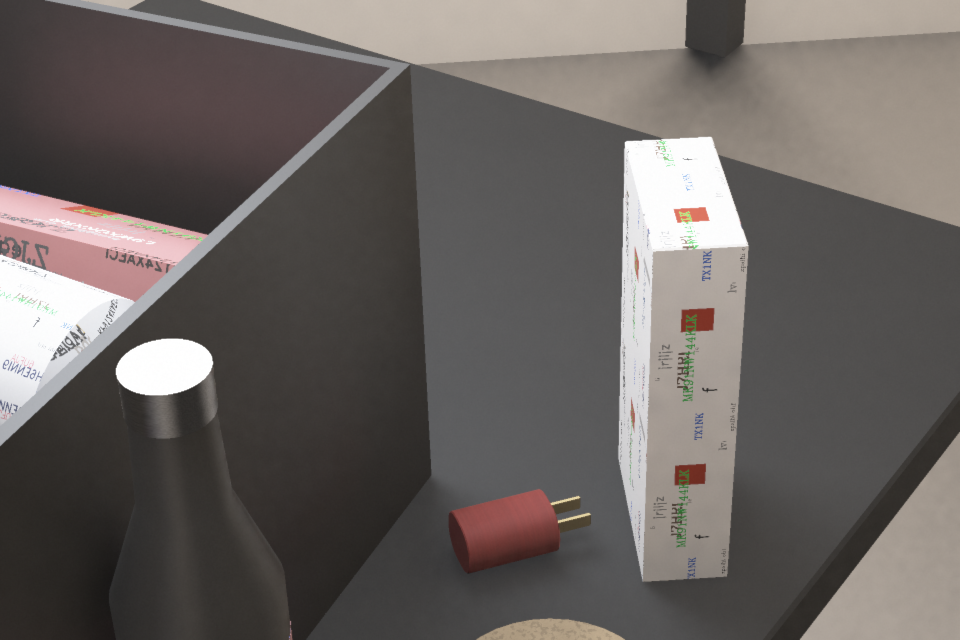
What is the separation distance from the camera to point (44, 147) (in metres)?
0.896

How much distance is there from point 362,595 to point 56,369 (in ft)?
0.771

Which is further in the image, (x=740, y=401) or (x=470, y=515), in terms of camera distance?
(x=740, y=401)

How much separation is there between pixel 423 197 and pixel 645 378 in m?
0.363

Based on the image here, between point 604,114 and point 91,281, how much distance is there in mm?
2417

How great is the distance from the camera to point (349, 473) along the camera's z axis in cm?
82.1

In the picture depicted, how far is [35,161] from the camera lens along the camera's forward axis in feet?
2.964

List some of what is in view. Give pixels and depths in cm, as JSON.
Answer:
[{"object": "plug", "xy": [510, 529], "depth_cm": 84.1}]

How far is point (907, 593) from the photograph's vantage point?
2173 mm

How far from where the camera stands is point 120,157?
87.7 cm

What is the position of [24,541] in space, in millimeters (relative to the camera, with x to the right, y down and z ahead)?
(-146, 71, 603)

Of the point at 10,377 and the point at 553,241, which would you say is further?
the point at 553,241

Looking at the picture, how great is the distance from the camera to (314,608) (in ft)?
2.687

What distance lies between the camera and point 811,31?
10.943ft

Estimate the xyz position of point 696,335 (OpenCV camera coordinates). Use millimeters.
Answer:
(88, 6, 767)

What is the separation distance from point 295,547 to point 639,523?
0.158m

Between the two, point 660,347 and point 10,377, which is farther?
point 660,347

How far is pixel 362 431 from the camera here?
0.823 m
